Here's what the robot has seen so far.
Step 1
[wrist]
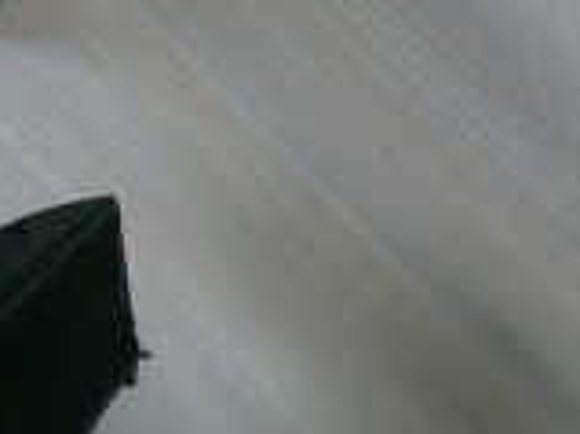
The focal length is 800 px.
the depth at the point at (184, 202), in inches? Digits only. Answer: 6.3
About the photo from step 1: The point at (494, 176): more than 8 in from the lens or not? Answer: no
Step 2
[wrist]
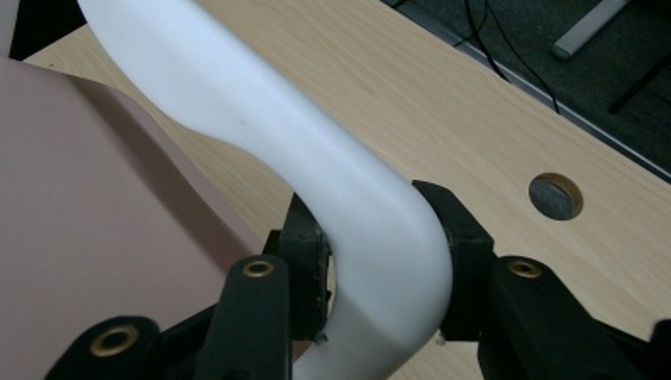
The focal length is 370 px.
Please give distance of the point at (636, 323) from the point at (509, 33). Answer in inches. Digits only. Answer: 48.9
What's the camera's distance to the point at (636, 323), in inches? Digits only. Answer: 11.7
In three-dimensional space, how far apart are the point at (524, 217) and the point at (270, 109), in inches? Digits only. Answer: 12.6
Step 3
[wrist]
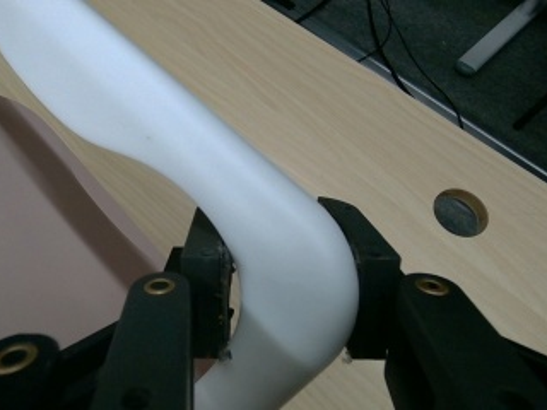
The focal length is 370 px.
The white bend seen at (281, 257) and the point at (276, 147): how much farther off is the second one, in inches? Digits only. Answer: 12.1
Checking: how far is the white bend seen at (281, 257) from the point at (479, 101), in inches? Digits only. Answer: 54.8
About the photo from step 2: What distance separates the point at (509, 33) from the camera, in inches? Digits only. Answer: 50.5
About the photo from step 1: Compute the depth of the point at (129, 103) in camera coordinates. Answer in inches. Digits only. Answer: 6.3
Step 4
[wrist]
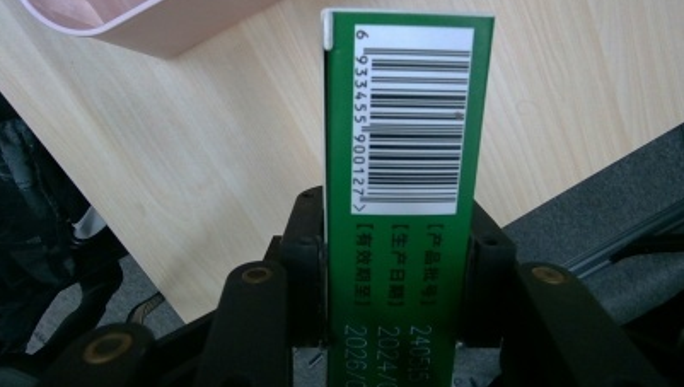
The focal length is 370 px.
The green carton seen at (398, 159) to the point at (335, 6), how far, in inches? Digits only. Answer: 11.1
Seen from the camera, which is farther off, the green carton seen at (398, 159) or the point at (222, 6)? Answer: point at (222, 6)
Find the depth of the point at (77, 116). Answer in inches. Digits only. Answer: 11.9
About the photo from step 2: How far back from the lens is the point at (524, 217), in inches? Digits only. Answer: 13.3
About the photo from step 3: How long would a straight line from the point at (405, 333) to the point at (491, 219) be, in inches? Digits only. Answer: 13.6
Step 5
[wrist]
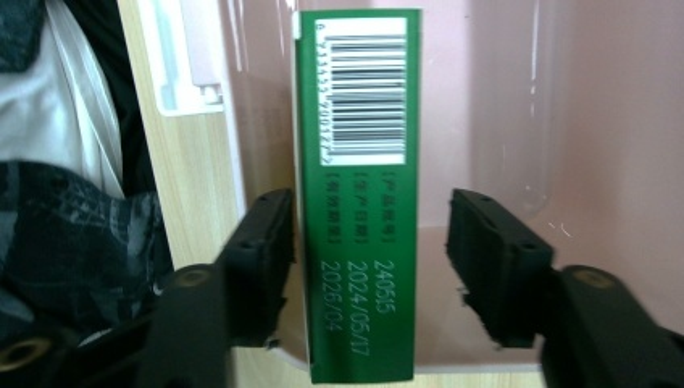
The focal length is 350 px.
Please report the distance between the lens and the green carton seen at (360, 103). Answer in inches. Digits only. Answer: 2.8
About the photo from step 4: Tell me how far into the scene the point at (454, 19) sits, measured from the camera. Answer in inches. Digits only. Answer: 2.5
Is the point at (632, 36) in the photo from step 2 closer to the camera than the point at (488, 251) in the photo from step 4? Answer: no
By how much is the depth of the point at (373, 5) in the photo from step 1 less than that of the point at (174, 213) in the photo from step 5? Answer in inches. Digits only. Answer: 3.4
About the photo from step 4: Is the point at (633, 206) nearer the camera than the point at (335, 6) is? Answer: no
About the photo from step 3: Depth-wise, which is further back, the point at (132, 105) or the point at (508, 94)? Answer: point at (508, 94)
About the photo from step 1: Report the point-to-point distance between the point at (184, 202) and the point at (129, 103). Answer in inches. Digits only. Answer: 0.9
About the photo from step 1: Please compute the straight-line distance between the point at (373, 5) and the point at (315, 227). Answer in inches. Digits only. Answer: 1.8
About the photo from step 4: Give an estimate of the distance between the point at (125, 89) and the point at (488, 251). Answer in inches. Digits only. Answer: 12.7
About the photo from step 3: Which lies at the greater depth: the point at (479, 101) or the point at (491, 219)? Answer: point at (479, 101)
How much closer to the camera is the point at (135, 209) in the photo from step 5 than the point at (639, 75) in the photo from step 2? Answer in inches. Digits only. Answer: 35.9
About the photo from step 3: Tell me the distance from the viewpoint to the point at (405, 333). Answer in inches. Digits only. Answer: 2.7
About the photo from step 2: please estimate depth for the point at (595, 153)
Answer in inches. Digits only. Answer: 14.3
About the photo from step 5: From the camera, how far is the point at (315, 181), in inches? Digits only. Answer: 3.0
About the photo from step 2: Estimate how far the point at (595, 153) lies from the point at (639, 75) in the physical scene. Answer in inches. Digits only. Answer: 45.5
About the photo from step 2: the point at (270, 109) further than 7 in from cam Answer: no
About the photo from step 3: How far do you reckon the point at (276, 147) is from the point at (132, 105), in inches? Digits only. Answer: 12.0
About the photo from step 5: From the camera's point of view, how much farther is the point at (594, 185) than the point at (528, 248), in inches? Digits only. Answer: 4.7
